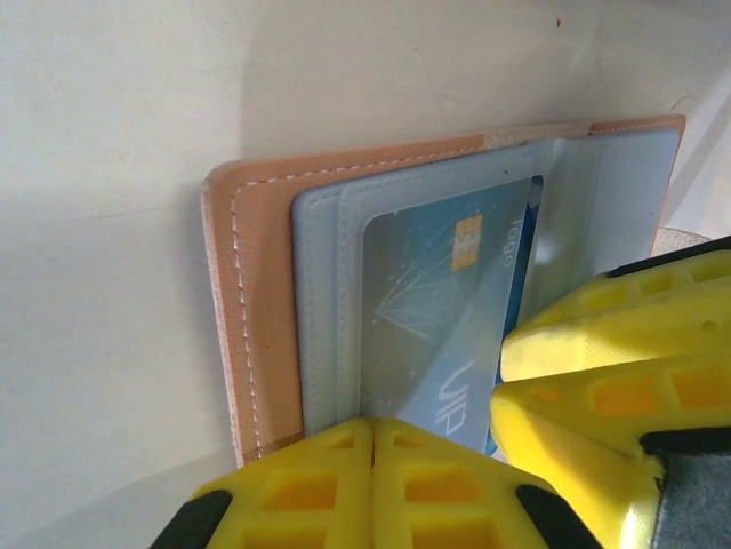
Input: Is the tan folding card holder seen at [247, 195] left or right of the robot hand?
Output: Left
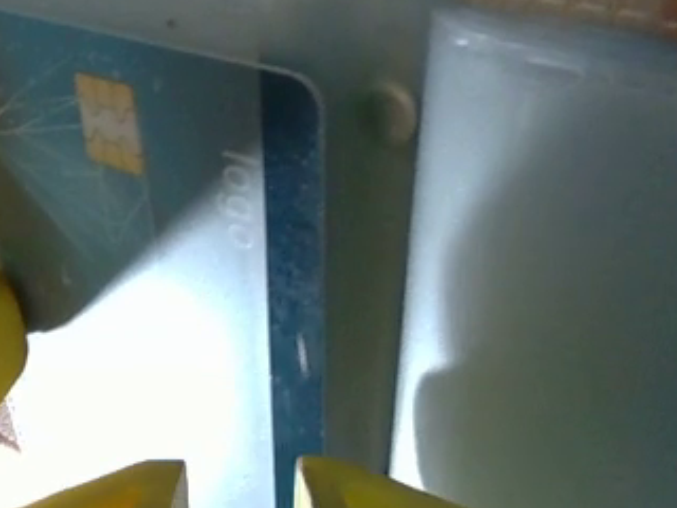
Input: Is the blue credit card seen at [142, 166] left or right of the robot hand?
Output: Left
